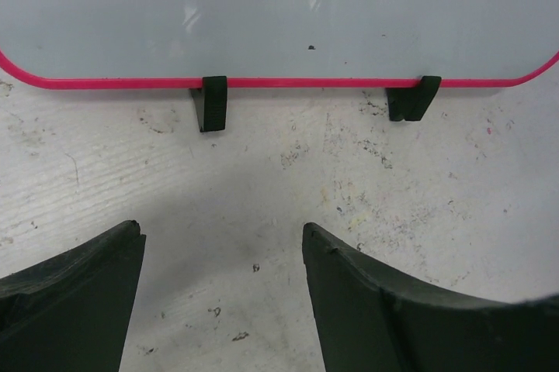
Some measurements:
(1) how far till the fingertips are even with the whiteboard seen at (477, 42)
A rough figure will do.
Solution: 12cm.
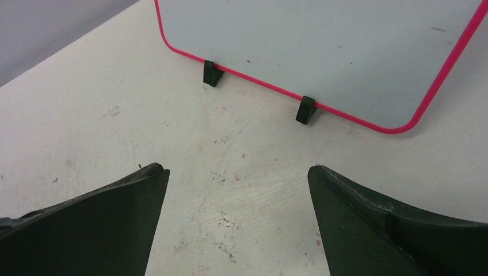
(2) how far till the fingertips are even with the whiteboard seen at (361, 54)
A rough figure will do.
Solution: 12cm.
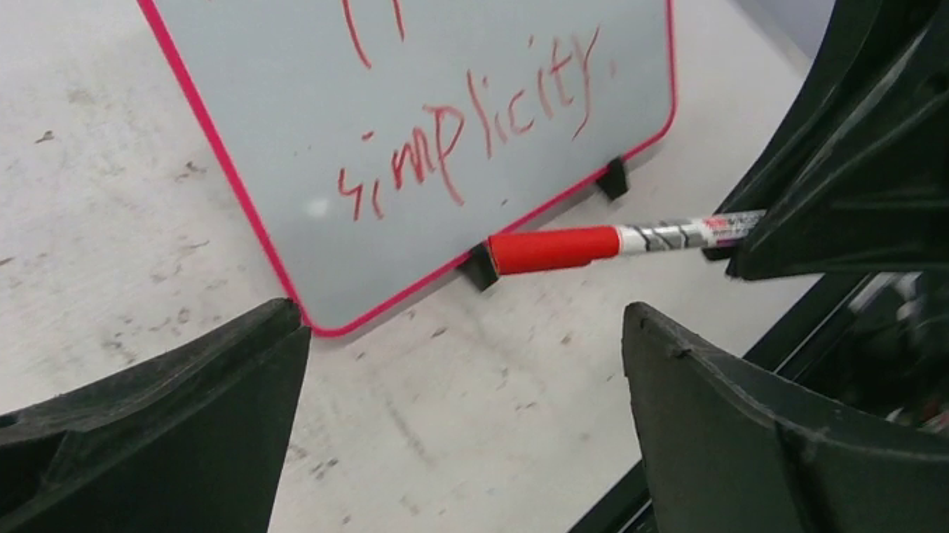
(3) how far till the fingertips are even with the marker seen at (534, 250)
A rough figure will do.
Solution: 3cm.
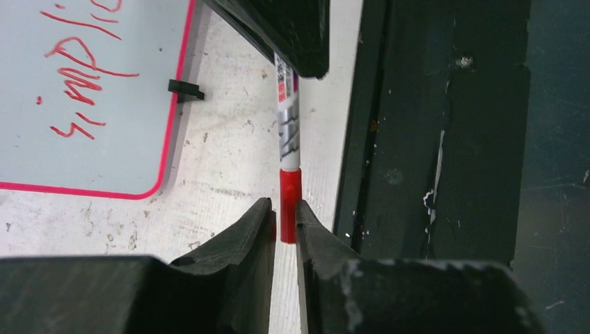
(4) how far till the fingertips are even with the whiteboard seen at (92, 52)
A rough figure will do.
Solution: 18cm.
